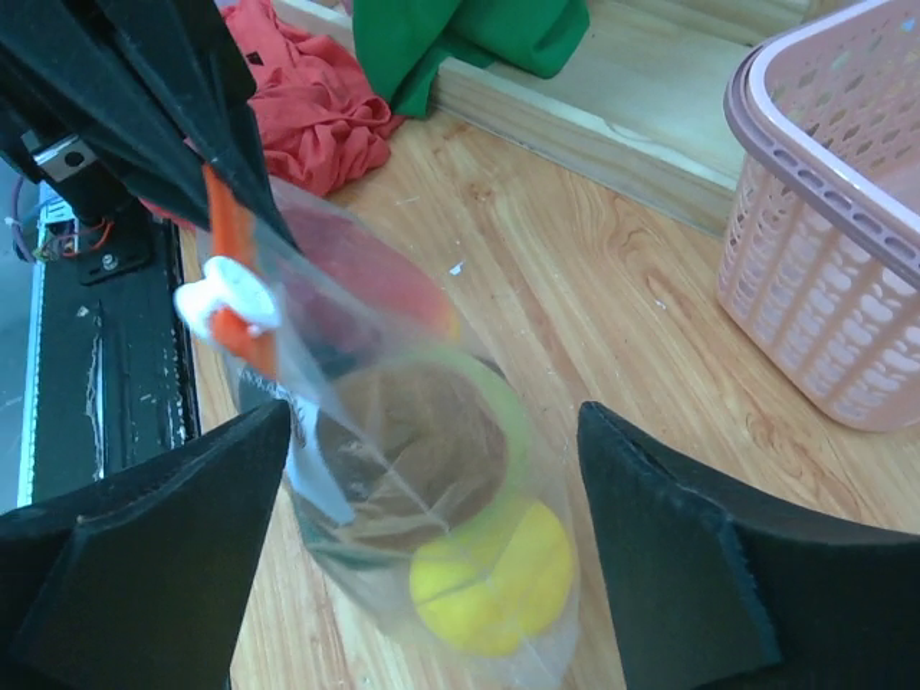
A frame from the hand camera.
Prompt: To hold on to the orange zip strip located at (232,222) for as long as possible while panning, which way should the camera go, right or left?
Response: left

Prompt: Relative to the orange zip strip located at (232,222), is the camera's pointing error a leftward one?
Response: no

